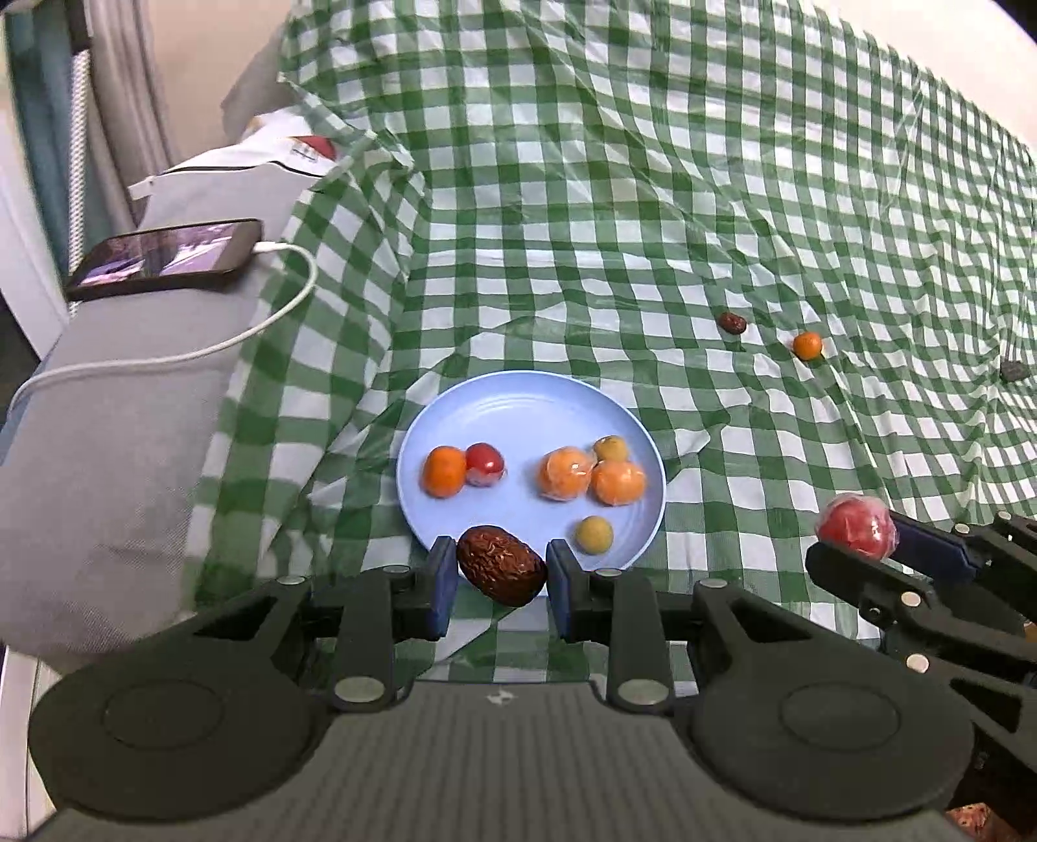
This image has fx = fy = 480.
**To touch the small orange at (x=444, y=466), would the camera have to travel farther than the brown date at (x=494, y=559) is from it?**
yes

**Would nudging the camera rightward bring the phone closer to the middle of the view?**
no

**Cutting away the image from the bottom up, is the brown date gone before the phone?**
yes

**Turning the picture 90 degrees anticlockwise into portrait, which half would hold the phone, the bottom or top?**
bottom

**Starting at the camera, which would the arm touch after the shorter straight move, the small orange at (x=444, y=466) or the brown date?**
the brown date

